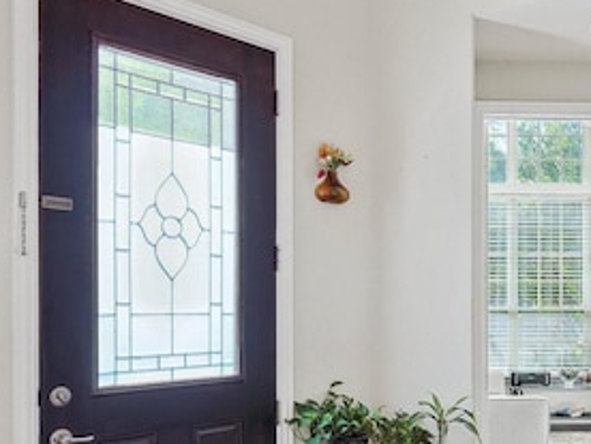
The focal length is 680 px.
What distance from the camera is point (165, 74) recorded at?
101 inches

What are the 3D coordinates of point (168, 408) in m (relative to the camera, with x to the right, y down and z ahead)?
(-0.43, 0.65, 2.40)

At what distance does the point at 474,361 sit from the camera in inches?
128

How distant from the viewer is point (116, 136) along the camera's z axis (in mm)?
2413

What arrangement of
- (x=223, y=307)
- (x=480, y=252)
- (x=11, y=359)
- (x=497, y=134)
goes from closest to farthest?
1. (x=11, y=359)
2. (x=223, y=307)
3. (x=480, y=252)
4. (x=497, y=134)

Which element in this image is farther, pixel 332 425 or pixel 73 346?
pixel 332 425

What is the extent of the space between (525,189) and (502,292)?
115 cm

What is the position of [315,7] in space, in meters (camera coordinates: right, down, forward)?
(0.11, -0.88, 3.02)

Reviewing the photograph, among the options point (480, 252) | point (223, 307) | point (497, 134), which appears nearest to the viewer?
point (223, 307)

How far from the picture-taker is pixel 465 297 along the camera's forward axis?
2858 millimetres

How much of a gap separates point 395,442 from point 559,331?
486cm

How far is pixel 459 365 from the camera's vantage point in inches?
112

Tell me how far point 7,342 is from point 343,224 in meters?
1.39

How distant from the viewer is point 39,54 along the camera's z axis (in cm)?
226

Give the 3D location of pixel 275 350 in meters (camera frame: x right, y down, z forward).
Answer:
(-0.07, 0.52, 2.72)

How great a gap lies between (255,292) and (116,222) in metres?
0.59

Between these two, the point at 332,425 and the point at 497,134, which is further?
the point at 497,134

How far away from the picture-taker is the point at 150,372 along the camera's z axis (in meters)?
2.39

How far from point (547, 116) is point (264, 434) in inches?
86.7

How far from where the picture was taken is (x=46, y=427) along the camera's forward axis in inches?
84.5

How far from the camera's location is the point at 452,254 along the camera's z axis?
292 centimetres

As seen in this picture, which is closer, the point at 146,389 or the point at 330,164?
the point at 146,389

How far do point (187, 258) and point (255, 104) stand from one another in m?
0.68
